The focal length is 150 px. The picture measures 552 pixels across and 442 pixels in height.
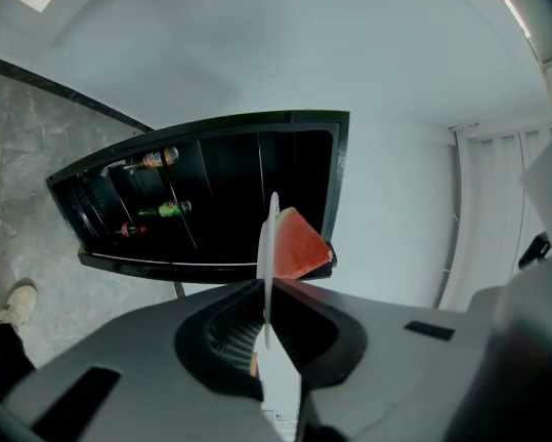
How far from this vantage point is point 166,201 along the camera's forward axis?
501 mm

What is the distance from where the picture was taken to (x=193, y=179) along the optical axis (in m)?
0.500

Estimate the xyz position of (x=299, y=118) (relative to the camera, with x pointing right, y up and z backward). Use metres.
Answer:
(0.040, 0.165, -0.218)

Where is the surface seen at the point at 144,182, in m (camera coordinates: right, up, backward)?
(-0.518, 0.143, -0.481)

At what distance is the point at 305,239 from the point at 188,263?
1.329 ft

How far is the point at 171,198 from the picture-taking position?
0.533 meters

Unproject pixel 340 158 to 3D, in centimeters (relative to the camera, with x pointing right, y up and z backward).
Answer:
(12.2, 11.5, -26.4)

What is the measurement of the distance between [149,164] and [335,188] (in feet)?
1.865

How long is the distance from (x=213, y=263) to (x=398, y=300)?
5.244 ft

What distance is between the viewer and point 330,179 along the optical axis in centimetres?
28.9

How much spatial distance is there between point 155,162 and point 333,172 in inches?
20.90

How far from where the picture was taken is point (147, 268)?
1.338ft

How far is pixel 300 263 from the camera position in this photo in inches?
5.69

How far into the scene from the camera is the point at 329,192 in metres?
0.306

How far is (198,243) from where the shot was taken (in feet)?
1.508

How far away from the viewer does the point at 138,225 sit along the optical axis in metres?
0.472
